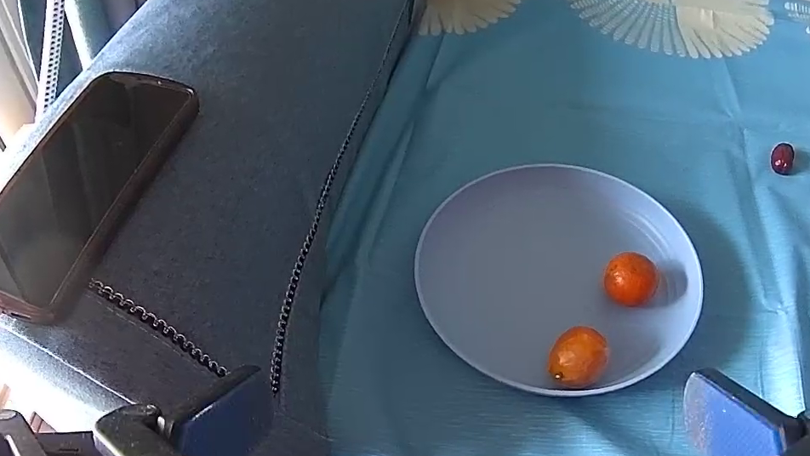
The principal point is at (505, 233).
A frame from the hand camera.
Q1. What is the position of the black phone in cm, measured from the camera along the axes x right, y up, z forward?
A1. (-21.0, 0.1, 25.9)

